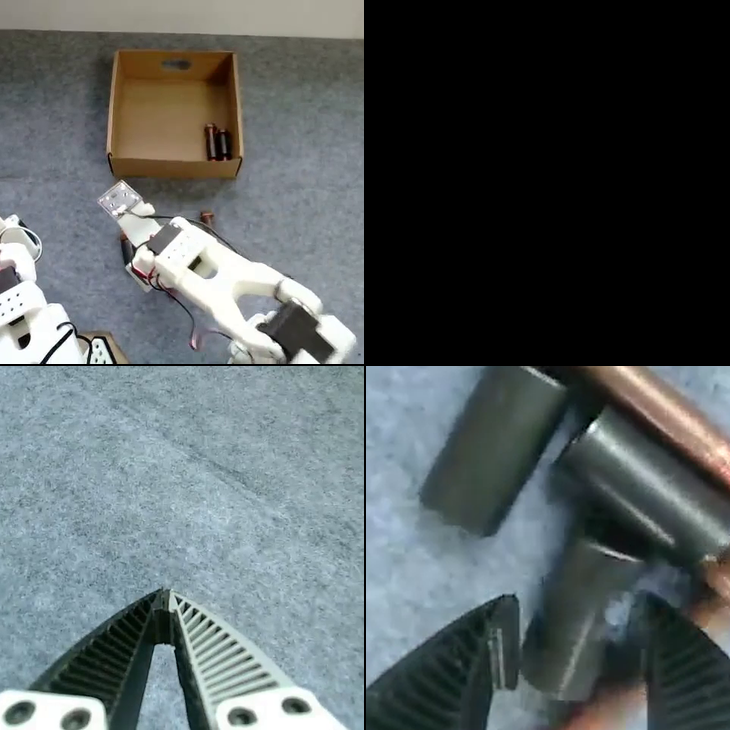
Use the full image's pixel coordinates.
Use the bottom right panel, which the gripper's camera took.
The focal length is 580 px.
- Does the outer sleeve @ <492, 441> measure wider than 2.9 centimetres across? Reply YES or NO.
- NO
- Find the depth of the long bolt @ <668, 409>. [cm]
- Around 11.1 centimetres
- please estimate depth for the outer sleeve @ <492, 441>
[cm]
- Around 11.0 centimetres
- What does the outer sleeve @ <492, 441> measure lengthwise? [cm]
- Around 3.4 centimetres
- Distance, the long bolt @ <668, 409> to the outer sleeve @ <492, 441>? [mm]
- Around 34 millimetres
